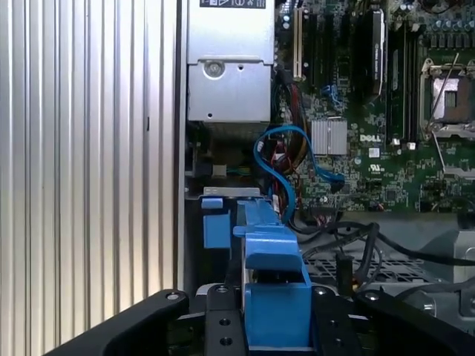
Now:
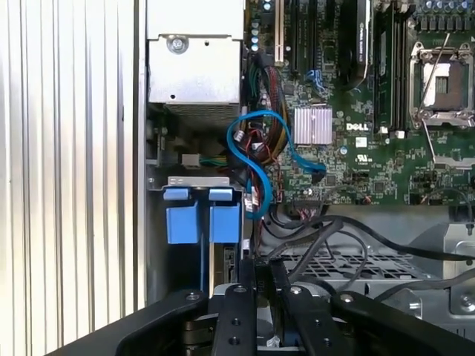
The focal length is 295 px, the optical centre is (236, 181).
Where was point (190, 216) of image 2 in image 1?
[225, 223]
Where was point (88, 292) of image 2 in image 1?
[114, 293]
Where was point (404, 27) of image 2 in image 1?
[415, 45]
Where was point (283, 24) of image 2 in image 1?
[301, 42]
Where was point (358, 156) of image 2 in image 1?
[371, 166]
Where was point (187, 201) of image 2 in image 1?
[222, 209]
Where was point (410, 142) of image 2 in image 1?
[421, 153]
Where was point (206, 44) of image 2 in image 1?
[240, 68]
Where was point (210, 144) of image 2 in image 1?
[231, 154]
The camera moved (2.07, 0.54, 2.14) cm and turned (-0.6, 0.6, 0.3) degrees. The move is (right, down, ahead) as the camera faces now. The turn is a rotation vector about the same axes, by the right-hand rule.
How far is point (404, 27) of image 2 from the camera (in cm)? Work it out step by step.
In image 1: (415, 45)
Lens distortion: small
Corrected for the turn = (415, 45) rotated by (0.6, -0.6, -0.3) degrees = (411, 41)
Parallax in y = 41 - 27 = 14 px
Pixels from centre = 41 - 181 = -140 px
Depth = (focal length * move down - pixels from centre * move ahead) / parallax = (295 * 0.54 - (-140) * 2.14) / 14 = (159.3 - (-299.6)) / 14 = 458.9 / 14 = 32.8 cm
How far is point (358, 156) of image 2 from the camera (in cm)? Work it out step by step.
In image 1: (371, 166)
Lens distortion: small
Corrected for the turn = (371, 166) rotated by (0.6, -0.6, -0.3) degrees = (367, 162)
Parallax in x = 367 - 358 = 9 px, too small to triangulate
Depth: about 34.8 cm
